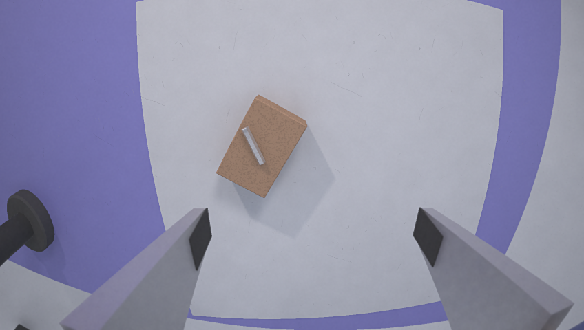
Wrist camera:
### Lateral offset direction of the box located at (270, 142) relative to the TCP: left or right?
left

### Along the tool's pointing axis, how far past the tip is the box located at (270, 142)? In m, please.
0.107

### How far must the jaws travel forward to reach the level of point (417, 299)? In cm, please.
13.3

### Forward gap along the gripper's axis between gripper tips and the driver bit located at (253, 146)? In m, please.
0.101

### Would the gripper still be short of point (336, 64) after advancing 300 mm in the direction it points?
no

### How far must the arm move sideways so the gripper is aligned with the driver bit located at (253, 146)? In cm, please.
4.0 left

